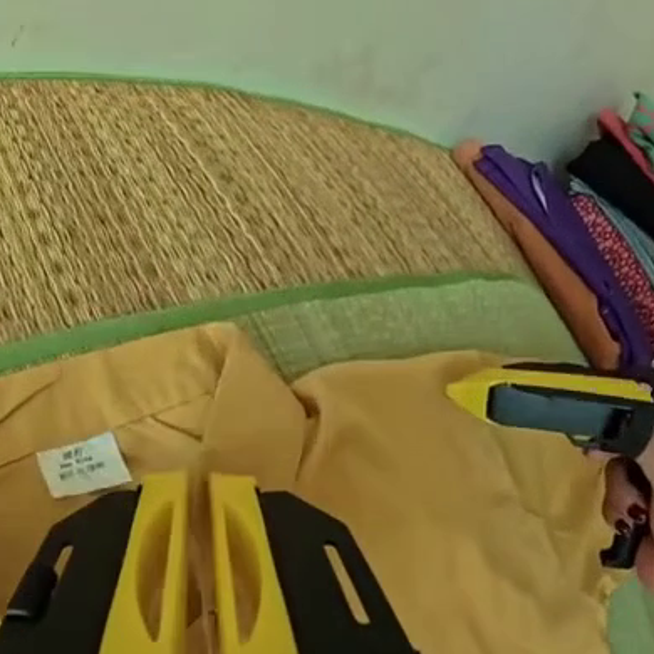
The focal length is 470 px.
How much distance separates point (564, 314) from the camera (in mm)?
768

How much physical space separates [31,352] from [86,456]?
0.074 meters

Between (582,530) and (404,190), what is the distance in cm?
47.1

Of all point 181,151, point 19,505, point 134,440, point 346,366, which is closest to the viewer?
point 19,505

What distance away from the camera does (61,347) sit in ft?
0.799

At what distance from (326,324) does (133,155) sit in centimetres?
21.9

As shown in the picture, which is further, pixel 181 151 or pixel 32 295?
pixel 181 151

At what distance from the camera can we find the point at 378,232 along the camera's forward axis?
1.770 feet

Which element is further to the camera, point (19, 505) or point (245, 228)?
point (245, 228)

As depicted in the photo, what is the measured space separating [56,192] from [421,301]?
0.355 metres

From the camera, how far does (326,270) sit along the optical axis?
435mm

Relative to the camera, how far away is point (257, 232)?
16.19 inches

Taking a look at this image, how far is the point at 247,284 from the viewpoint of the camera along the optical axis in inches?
14.35

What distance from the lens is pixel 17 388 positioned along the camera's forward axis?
20.7 cm

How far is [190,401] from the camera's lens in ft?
0.844

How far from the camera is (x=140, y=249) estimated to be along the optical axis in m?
0.326

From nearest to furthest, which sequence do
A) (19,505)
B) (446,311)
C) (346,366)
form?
1. (19,505)
2. (346,366)
3. (446,311)

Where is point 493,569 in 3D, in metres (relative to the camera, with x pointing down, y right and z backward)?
(0.175, 0.140, -0.328)

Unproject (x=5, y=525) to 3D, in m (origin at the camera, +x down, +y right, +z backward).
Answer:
(0.083, -0.145, -0.164)

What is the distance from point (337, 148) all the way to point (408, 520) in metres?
0.484

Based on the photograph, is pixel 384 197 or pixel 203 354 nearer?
pixel 203 354

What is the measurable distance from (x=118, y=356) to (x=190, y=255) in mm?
120

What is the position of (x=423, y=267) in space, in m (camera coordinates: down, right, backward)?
(-0.071, 0.110, -0.555)
